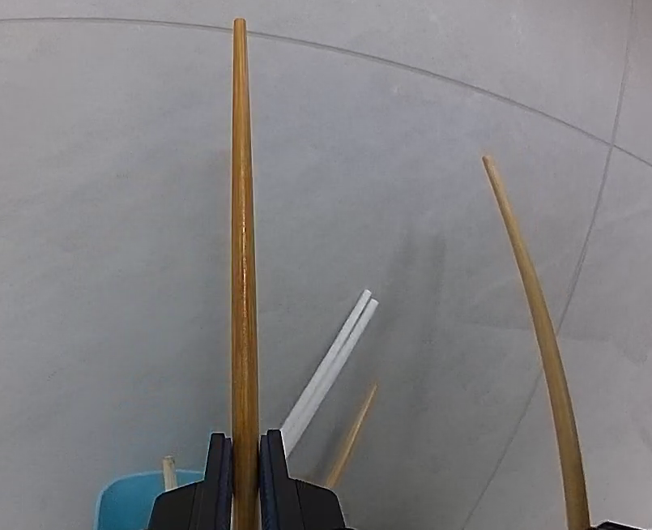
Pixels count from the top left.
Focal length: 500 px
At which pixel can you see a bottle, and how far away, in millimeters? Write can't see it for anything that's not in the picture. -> can't see it
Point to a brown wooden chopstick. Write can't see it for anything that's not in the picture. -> (243, 288)
